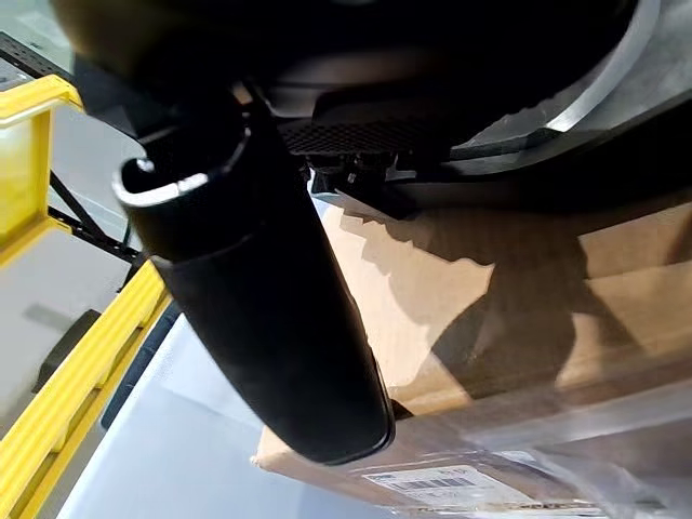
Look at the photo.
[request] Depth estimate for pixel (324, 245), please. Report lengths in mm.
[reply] 61
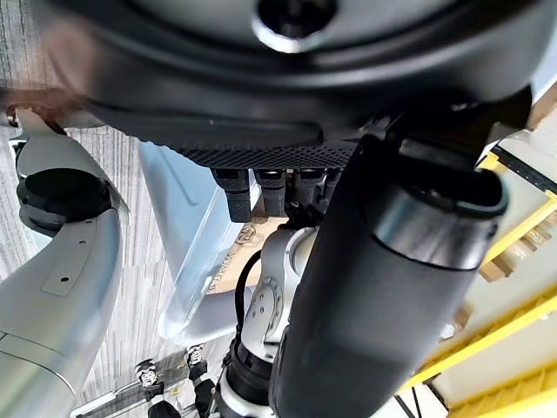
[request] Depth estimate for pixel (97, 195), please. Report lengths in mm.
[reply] 315
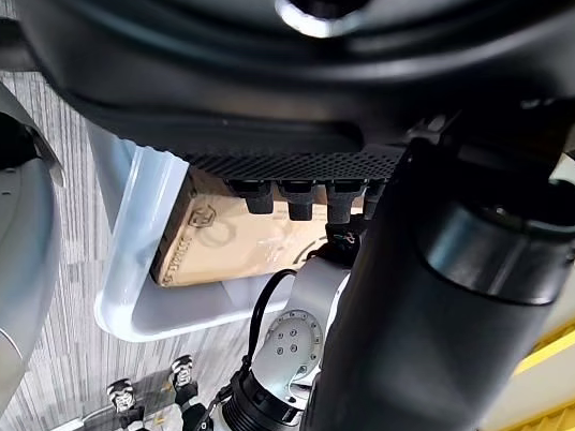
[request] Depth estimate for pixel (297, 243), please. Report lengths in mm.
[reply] 428
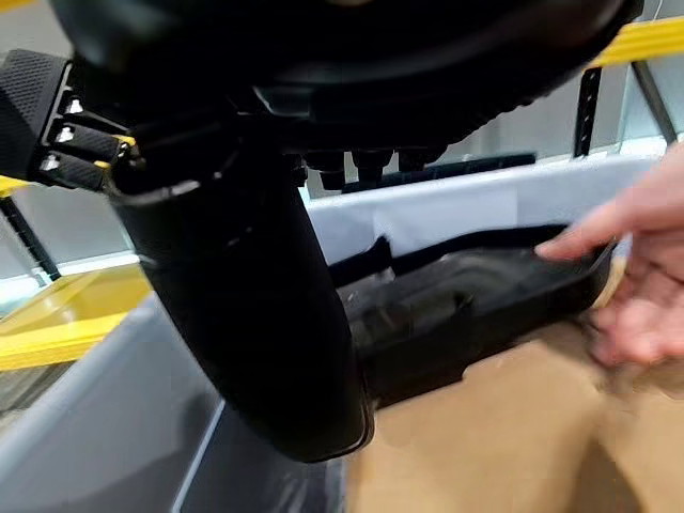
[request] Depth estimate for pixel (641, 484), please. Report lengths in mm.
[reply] 133
